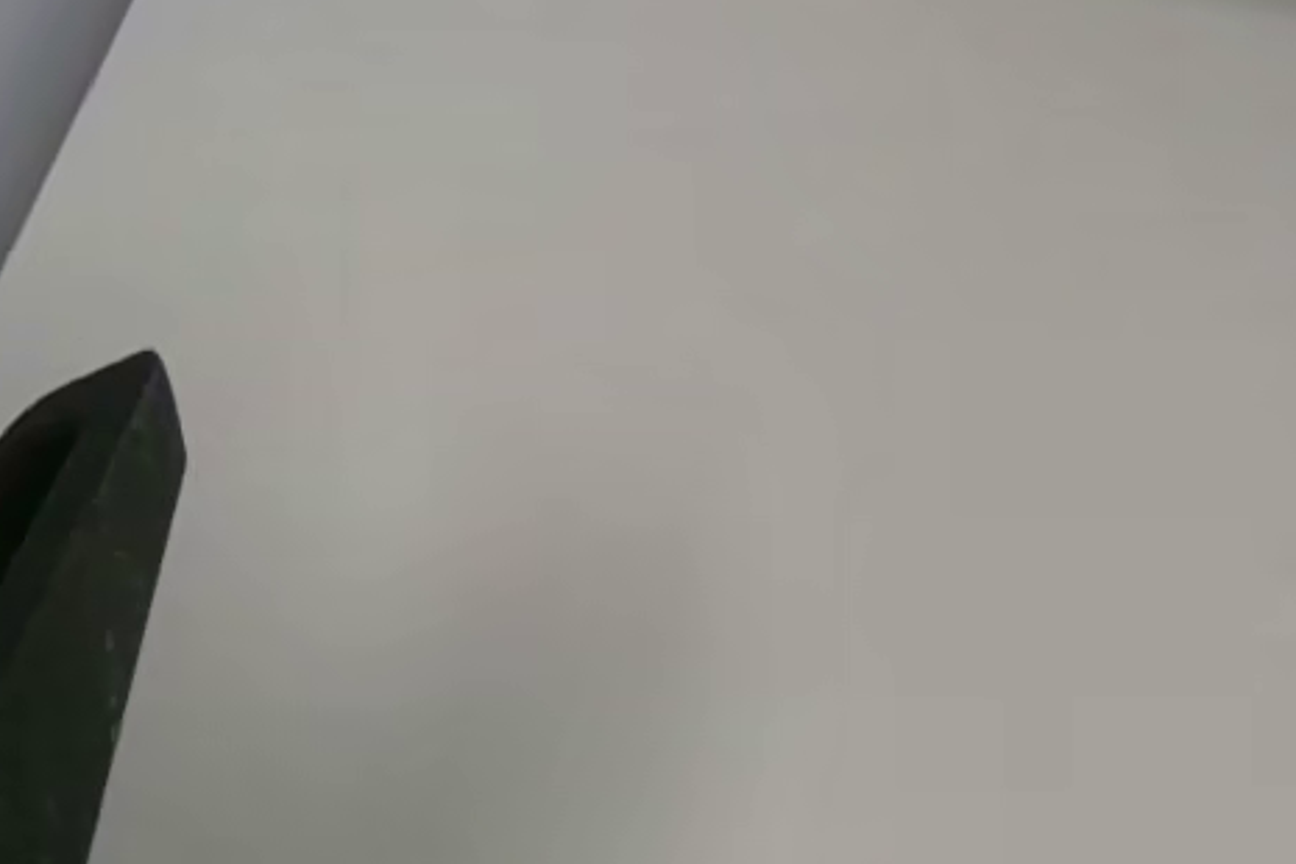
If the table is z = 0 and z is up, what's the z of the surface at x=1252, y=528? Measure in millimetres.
About 0 millimeters
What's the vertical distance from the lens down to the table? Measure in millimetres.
About 311 millimeters
